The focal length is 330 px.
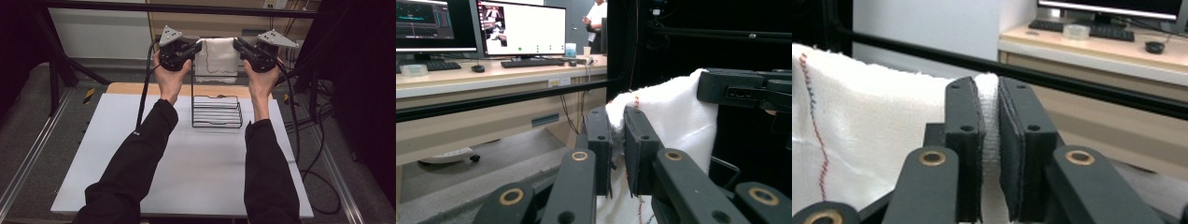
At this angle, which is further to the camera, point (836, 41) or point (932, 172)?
point (836, 41)

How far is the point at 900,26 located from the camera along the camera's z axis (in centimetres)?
151.6

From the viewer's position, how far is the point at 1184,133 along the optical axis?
1.211 meters

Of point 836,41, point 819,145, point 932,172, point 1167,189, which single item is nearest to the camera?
point 932,172

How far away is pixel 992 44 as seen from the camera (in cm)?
135.1

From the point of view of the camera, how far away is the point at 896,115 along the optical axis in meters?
0.124

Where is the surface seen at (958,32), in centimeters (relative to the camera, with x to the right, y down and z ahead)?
(-13.6, -34.1, 139.5)

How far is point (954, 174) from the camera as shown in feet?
0.212

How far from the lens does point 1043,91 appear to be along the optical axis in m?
1.390

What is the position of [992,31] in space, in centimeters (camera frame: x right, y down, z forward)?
(0.7, -32.9, 133.1)

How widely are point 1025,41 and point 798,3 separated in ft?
3.239

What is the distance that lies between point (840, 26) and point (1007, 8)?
0.716 m

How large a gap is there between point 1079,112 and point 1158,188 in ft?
2.353

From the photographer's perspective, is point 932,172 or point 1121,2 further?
point 1121,2

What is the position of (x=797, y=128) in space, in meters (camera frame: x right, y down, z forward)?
(-0.091, 0.008, 0.149)

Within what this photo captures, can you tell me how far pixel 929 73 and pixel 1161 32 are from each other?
3.491 ft

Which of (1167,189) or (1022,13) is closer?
(1022,13)

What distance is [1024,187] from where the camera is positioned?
0.083m

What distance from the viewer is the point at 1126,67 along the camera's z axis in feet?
3.810

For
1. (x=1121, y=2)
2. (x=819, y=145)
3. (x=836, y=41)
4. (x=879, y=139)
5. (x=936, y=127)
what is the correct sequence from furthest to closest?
(x=1121, y=2)
(x=836, y=41)
(x=819, y=145)
(x=879, y=139)
(x=936, y=127)

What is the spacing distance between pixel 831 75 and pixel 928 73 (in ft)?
4.763

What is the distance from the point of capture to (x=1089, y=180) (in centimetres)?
6.6

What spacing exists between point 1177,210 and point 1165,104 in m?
0.961
